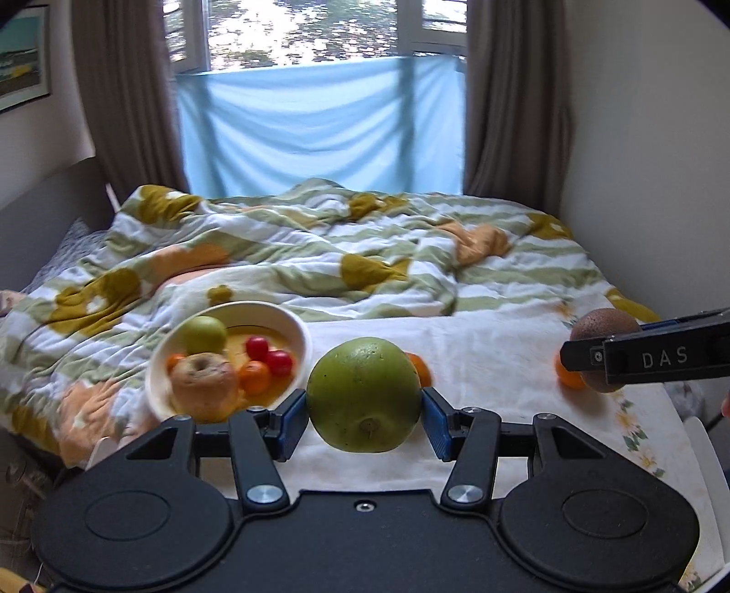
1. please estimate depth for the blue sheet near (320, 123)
129.9 cm
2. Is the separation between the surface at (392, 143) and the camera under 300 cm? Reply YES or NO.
YES
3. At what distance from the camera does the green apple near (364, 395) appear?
12.5 cm
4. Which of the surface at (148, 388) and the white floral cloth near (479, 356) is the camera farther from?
the white floral cloth near (479, 356)
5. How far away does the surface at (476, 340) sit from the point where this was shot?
39.4 cm
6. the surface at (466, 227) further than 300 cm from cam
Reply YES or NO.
NO
